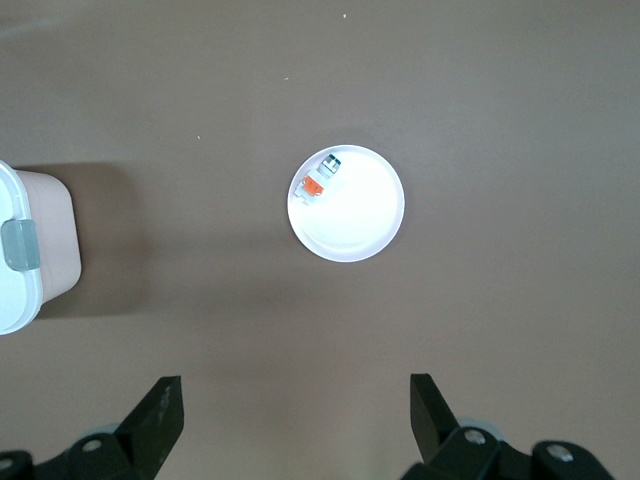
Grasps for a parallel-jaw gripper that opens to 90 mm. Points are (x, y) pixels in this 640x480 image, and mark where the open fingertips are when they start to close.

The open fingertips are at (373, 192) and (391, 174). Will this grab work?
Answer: No

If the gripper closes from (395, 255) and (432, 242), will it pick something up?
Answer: No

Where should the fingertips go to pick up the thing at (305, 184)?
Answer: [[375, 177], [394, 161]]

